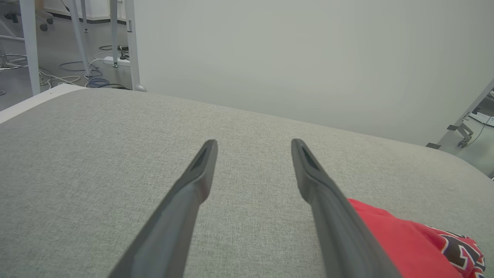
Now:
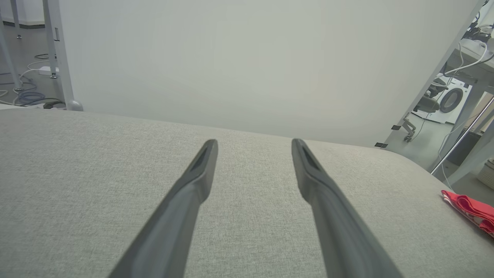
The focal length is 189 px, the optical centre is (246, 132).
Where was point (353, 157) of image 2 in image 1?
[405, 153]
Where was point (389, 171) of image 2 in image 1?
[444, 170]
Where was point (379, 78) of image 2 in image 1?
[439, 73]
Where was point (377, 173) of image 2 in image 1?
[431, 170]
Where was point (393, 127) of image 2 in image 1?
[449, 127]
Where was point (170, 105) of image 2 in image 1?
[221, 93]
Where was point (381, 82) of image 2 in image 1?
[441, 77]
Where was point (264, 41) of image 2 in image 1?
[316, 32]
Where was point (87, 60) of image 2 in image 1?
[153, 49]
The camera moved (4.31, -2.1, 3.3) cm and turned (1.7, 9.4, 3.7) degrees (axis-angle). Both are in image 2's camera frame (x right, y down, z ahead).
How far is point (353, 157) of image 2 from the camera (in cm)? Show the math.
Same point in image 1: (405, 153)
Lens distortion: small
With the camera's turn undone = (405, 153) rotated by (-1.7, -9.4, -3.7) degrees = (359, 148)
Disparity in y = 148 - 157 = -9 px, too small to triangulate
Estimated depth ≈ 46.5 cm
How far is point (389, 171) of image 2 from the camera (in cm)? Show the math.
Same point in image 1: (444, 170)
Lens distortion: too large to triangulate
Estimated depth ≈ 45.1 cm
